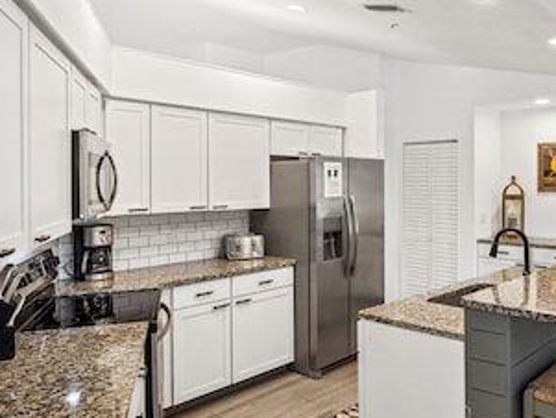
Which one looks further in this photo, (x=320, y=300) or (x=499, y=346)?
(x=320, y=300)

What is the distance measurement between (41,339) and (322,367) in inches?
94.9

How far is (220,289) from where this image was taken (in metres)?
3.60

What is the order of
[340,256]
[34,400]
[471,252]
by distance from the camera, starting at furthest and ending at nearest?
1. [471,252]
2. [340,256]
3. [34,400]

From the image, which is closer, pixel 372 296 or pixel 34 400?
pixel 34 400

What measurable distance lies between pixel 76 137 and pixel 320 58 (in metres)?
3.31

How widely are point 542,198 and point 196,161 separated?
11.6ft

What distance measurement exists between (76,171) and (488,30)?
235 cm

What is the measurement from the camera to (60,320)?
263cm

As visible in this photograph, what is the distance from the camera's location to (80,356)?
2.01 meters

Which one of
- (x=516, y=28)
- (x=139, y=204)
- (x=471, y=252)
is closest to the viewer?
(x=516, y=28)

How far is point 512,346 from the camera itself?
184 cm

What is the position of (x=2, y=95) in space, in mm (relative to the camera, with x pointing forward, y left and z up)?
(1606, 806, 345)

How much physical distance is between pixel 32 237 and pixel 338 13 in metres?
2.15

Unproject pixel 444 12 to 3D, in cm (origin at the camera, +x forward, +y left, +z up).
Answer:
(252, -89, 105)

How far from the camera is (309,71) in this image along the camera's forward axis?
17.4ft

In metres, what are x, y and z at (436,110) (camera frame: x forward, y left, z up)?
(5.24, -1.76, 1.09)

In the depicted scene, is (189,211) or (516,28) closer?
(516,28)

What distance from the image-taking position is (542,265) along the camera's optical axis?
4489mm

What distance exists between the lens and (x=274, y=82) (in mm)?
4174

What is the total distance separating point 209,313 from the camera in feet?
11.6

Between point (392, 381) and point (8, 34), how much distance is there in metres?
1.99

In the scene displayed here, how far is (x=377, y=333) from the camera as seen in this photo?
7.55 feet
